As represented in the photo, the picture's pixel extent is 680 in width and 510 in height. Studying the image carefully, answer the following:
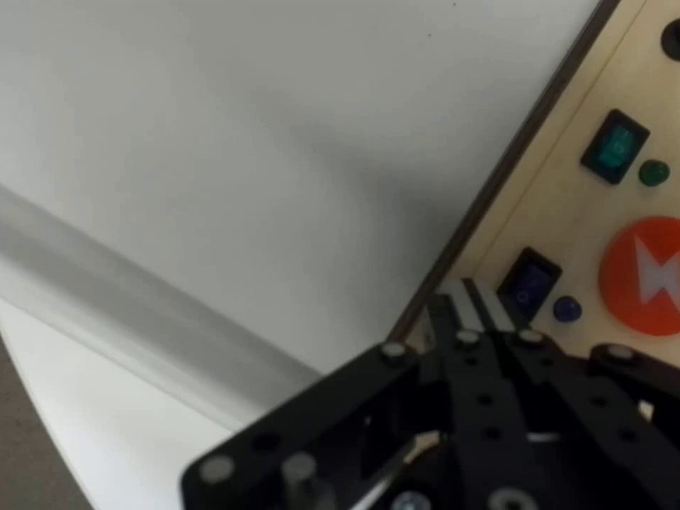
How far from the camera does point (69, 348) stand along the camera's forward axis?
0.668 ft

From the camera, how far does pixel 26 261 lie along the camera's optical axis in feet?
0.600

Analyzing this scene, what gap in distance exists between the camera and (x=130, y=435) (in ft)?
0.673

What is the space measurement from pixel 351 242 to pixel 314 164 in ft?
0.107

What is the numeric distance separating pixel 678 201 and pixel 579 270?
4.1 cm

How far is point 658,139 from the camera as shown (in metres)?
0.167

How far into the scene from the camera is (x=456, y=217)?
0.646 ft

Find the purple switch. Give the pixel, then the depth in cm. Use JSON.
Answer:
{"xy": [529, 285], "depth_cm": 16.7}

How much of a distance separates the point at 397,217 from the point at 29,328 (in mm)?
145

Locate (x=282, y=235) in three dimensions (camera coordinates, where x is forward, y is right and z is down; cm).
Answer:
(19.7, -2.1, -0.7)

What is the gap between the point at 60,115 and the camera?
0.196 metres

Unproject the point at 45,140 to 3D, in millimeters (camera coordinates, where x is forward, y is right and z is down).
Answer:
(197, -107, -42)

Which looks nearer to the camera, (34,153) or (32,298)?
(32,298)

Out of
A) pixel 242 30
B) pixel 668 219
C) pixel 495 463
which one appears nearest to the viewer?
pixel 495 463

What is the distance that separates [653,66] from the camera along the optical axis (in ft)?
0.544

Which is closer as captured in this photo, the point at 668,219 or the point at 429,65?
the point at 668,219

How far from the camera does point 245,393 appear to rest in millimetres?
181

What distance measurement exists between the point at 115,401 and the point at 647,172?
208 mm
